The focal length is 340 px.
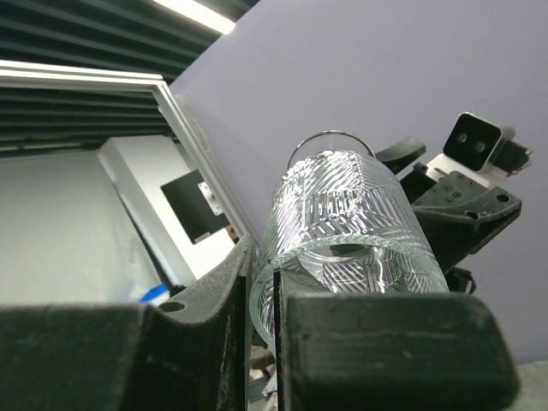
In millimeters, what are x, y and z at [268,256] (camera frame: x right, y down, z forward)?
(-4, 19, 119)

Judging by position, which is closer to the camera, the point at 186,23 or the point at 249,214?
the point at 249,214

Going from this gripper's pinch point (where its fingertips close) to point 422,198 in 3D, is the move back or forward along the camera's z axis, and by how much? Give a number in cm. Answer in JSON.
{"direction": "forward", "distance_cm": 12.3}

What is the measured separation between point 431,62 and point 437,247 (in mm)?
488

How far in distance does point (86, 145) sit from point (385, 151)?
12.699 feet

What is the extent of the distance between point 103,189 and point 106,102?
0.92 meters

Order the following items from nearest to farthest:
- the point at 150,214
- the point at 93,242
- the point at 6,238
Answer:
the point at 6,238
the point at 93,242
the point at 150,214

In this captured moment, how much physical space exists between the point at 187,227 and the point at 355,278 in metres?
0.94

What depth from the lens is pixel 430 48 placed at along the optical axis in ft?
1.93

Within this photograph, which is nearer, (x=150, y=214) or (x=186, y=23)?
(x=186, y=23)

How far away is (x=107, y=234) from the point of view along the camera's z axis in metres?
3.30

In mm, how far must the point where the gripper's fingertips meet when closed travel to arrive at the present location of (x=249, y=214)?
716

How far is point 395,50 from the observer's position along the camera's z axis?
615 mm

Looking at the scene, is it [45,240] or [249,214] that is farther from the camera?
[45,240]

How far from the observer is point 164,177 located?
383.4 cm

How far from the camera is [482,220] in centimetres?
22.2

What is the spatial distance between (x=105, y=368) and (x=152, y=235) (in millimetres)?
3808

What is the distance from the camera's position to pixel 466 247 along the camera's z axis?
0.23m

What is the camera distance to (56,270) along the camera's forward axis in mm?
2780

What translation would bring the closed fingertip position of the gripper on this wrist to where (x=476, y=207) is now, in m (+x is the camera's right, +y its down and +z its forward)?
(0.139, -0.014, 0.081)

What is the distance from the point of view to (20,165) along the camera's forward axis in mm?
2943

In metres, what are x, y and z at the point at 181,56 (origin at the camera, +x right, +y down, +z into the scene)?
(-0.925, -1.372, 3.141)

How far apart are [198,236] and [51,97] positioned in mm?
2448

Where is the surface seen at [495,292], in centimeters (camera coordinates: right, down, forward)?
(40.6, 16.9, 62.9)

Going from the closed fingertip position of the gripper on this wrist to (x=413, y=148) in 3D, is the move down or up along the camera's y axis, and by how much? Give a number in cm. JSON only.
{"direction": "up", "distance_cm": 6.4}

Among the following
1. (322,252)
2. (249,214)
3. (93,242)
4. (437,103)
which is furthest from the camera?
(93,242)

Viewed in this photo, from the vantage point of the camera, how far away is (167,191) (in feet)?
3.39
